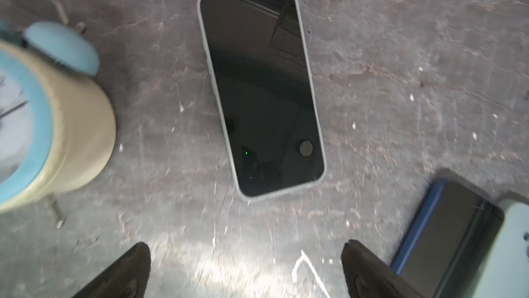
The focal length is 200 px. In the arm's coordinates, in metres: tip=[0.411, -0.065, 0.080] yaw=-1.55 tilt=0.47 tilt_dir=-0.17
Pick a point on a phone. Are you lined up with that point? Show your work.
Phone: pixel (248, 11)
Where the gripper would land: (237, 208)
Offset right in the picture: about 0.008 m
Offset up in the picture: about 0.141 m
Picture right, in the arm's axes = (cos(yaw), sin(yaw)) = (cos(-1.55), sin(-1.55)) = (0.021, -1.000)
Picture up, in the arm's axes = (-sin(yaw), cos(yaw)) = (1.000, 0.021)
Move = offset right * picture right + offset up * picture up = 0.008 * (0.021, -1.000) + 0.141 * (1.000, 0.021) = (0.141, -0.005) m
Target = tip + move = (0.411, -0.065) + (0.141, -0.005) = (0.552, -0.070) m
Length of the move = sqrt(0.141^2 + (-0.005)^2) = 0.141 m
Lined up (within 0.02 m)? 0.141 >= 0.02, so no
